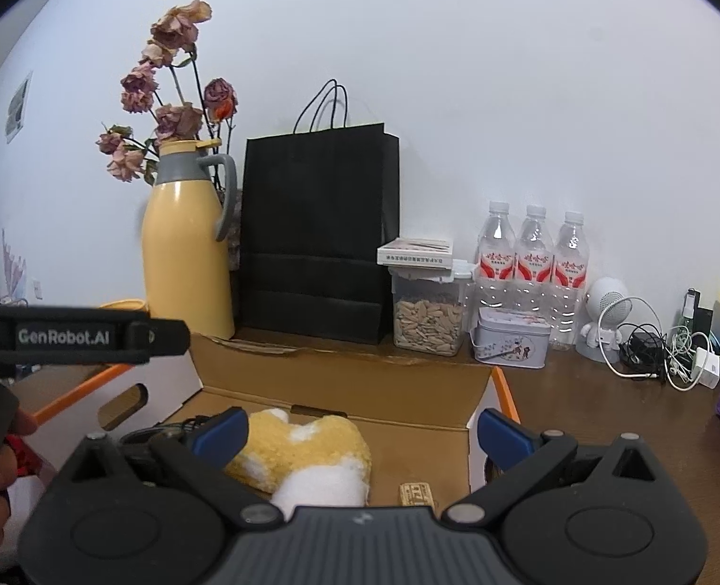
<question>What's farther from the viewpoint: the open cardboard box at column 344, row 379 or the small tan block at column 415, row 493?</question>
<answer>the open cardboard box</answer>
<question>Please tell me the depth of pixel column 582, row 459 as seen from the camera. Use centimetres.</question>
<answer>about 7.1 centimeters</answer>
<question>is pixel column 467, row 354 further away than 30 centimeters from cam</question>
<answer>yes</answer>
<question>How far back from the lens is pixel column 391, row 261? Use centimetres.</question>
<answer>about 45.2 centimeters</answer>
